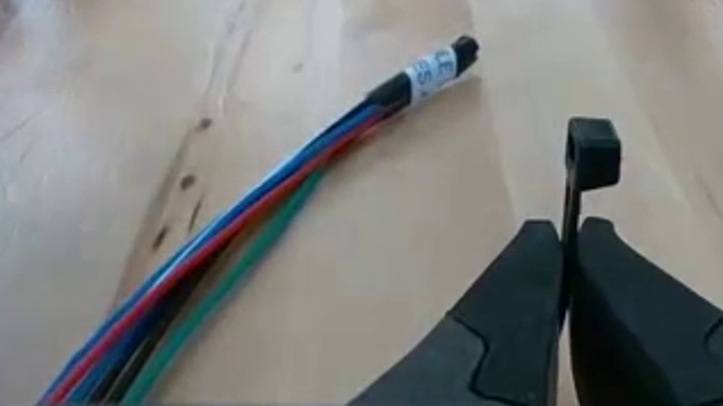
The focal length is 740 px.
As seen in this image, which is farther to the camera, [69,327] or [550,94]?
[550,94]

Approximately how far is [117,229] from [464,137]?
0.307ft

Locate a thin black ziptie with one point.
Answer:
[585, 158]

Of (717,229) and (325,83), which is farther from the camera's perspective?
(325,83)

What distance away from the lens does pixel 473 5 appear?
26.2cm

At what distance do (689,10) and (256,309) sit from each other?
0.17 metres

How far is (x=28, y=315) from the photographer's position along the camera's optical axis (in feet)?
0.61

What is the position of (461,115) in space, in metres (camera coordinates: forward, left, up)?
(0.214, -0.030, 0.026)

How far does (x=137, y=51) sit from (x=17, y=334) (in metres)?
0.12

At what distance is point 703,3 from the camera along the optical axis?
23.8cm

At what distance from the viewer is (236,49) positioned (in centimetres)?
26.5

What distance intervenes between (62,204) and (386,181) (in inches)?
3.46

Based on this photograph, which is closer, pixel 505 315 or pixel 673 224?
pixel 505 315

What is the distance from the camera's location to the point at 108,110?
248 millimetres

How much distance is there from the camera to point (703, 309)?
0.238 ft

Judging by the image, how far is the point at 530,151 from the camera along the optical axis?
0.645 ft

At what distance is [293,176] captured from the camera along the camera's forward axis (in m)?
0.20

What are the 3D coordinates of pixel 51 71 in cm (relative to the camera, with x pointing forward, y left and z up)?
(27.3, 10.6, 4.6)
